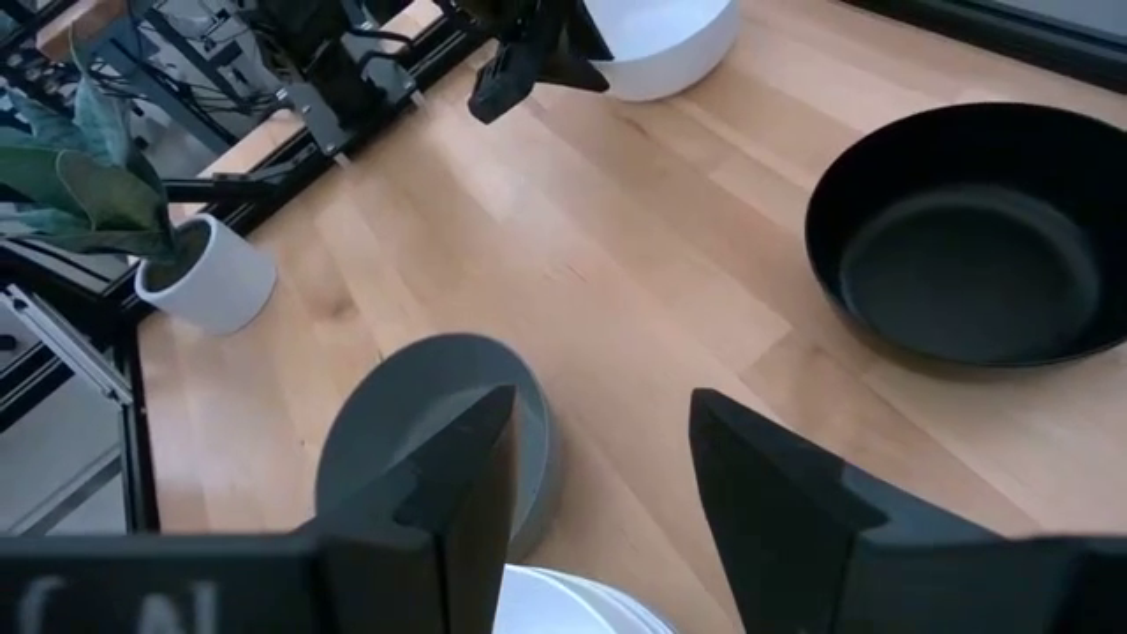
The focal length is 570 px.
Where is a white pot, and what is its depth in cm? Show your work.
Pixel: (217, 298)
Endpoints: (179, 318), (236, 236)
Size in pixels = √((236 - 179)² + (318 - 236)²) = 100 px
Actual size ≈ 9.5 cm
Depth = focal length × actual size / size in pixels = 570 × 9.5 / 100 = 54.1 cm
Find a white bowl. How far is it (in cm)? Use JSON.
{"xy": [666, 51], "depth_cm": 43.6}
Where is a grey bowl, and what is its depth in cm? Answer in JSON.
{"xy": [428, 381], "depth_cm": 41.4}
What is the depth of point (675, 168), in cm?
45.4
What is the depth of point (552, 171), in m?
0.51
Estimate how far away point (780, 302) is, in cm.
36.4
